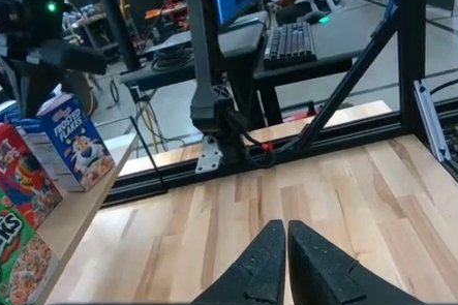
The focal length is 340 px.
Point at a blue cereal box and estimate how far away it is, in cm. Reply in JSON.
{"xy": [60, 135], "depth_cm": 44.9}
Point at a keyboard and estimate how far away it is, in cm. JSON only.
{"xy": [289, 44], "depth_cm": 108.6}
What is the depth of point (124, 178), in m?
0.765
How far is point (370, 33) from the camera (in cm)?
112.4
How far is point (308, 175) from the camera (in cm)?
63.0
